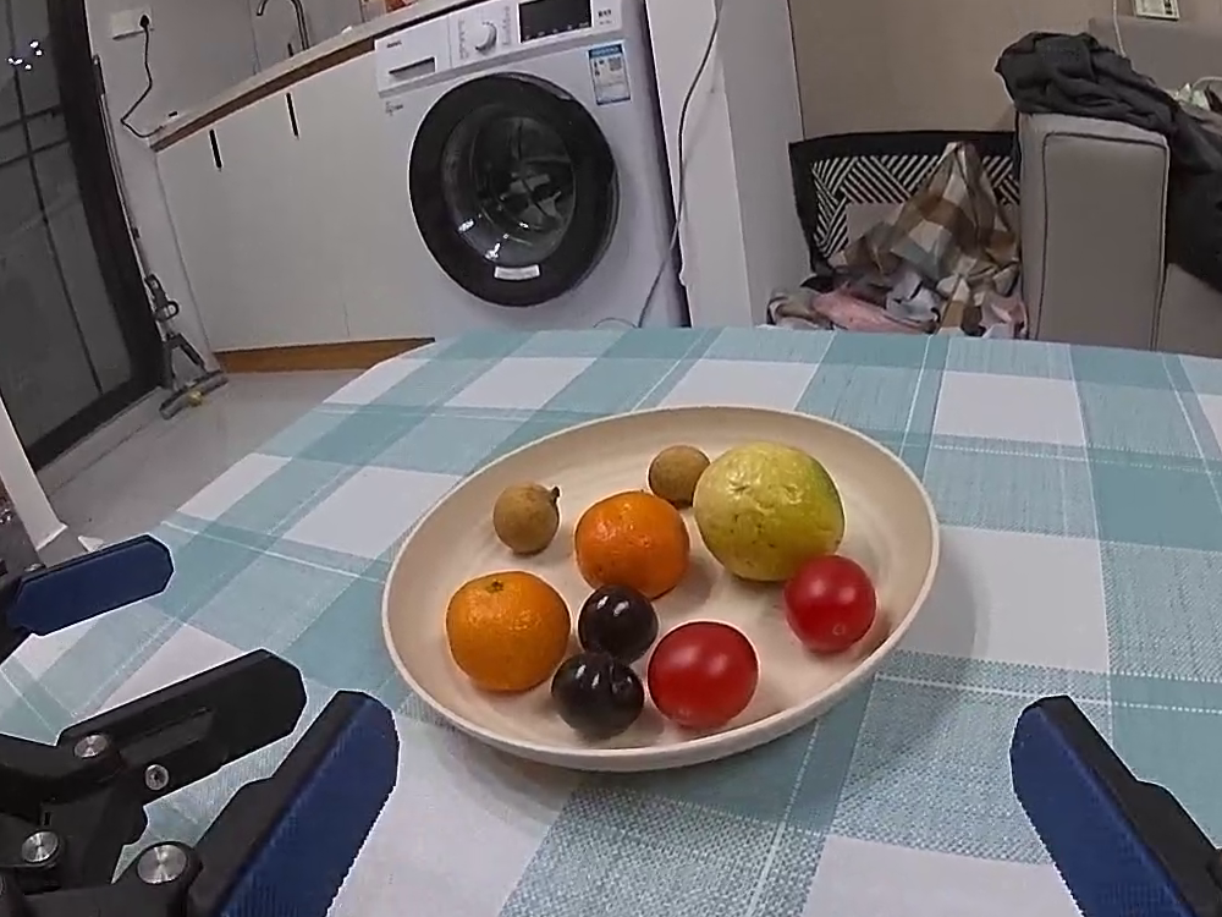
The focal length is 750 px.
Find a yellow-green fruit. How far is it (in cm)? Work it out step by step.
Location: (768, 504)
Endpoints: (706, 547), (827, 473)
Apparent span = sqrt((827 - 706)**2 + (547 - 473)**2) = 142 px
Actual span ~ 4.9 cm
Depth = focal length * actual span / apparent span = 750 * 4.9 / 142 = 25.9 cm
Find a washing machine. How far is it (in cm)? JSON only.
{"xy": [523, 128], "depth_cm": 143.7}
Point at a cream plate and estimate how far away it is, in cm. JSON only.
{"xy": [598, 460], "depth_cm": 35.1}
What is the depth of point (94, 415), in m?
2.010
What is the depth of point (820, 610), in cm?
22.5
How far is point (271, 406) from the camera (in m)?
2.092
